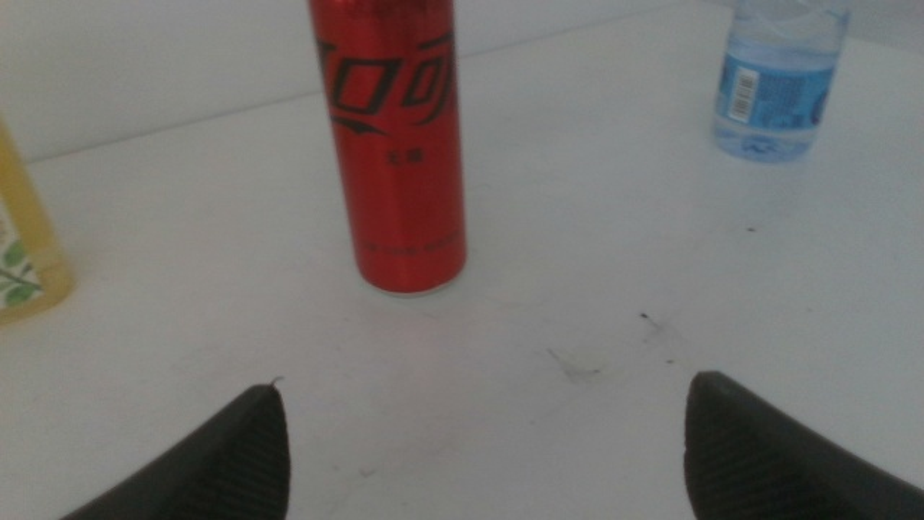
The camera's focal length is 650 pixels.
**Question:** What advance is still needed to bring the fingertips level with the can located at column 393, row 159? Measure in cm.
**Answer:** Approx. 17.0 cm.

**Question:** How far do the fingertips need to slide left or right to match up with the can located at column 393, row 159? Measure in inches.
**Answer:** 1.3 in left.

